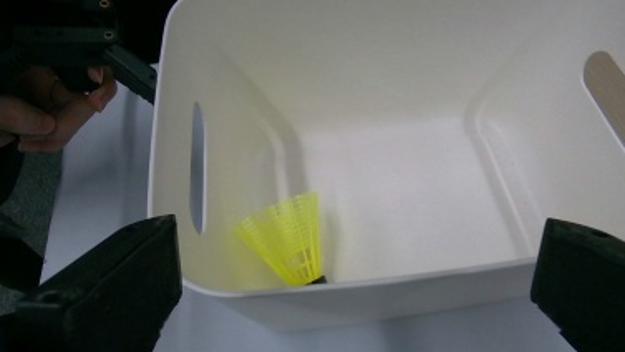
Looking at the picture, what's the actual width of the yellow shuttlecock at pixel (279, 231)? 5.0 centimetres
